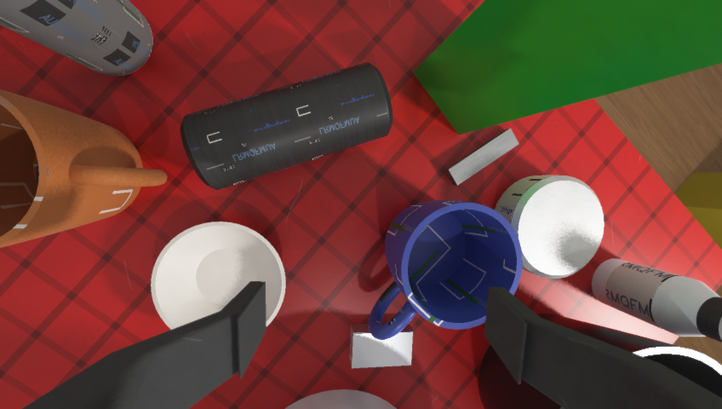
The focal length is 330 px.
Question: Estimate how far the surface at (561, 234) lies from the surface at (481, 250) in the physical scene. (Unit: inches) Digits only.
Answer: 2.6

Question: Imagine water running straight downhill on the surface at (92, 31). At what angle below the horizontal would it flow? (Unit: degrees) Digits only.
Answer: 90

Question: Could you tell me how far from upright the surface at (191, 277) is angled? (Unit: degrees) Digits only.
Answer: 55

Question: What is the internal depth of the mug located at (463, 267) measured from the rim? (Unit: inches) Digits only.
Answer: 2.5

